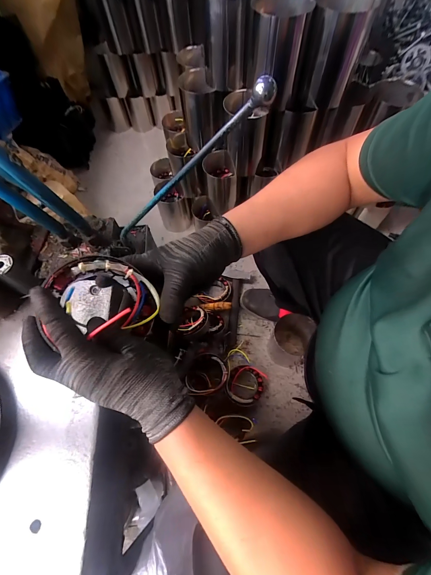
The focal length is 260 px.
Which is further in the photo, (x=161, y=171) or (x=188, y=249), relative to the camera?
(x=161, y=171)

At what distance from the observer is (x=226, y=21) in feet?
1.871

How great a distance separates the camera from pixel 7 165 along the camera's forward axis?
1.369ft

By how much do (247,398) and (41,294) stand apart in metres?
0.673

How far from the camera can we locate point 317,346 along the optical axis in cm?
41.9

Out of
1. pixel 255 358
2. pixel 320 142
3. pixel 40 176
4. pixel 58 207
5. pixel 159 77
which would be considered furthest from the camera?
pixel 159 77

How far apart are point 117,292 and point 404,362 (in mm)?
335

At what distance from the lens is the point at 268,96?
1.047 feet

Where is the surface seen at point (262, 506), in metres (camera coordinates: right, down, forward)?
(0.043, 0.200, 0.226)

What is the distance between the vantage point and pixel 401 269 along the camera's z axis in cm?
28.2

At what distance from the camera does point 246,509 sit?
0.224 meters

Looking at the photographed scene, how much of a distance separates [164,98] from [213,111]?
0.690 metres

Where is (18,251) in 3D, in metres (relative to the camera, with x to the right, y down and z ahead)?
(-0.435, -0.075, 0.595)

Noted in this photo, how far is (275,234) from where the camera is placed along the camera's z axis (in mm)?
378

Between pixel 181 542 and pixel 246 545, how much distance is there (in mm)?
335

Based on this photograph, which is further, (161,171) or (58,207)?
(161,171)

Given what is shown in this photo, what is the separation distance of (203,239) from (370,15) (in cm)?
57.1

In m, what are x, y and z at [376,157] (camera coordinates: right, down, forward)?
(0.191, -0.152, 0.310)

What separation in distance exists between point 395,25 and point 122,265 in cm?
178.1

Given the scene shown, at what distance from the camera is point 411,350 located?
0.254 m

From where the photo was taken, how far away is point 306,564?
205 millimetres

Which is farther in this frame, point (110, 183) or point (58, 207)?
point (110, 183)

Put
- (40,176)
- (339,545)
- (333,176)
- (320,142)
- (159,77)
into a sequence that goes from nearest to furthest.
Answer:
1. (339,545)
2. (333,176)
3. (320,142)
4. (40,176)
5. (159,77)
